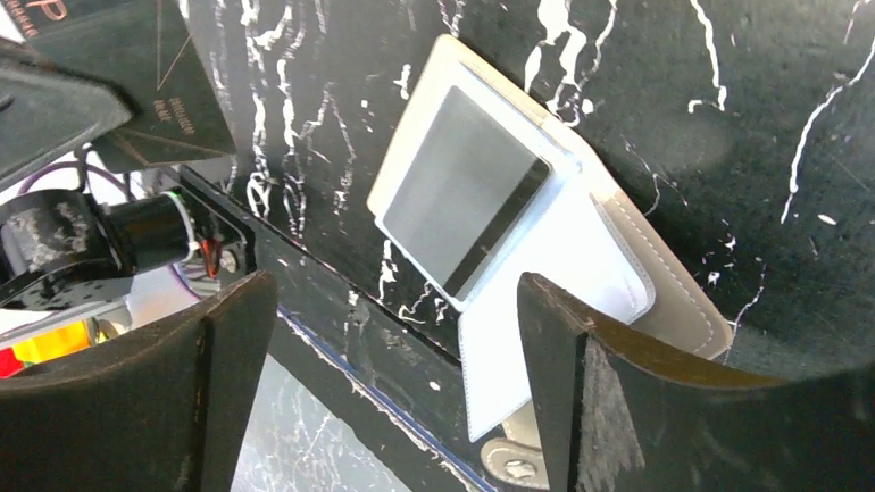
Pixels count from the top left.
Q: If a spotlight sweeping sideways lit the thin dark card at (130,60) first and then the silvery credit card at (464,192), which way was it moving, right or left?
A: Right.
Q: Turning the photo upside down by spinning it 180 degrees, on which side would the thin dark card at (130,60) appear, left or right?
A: Right.
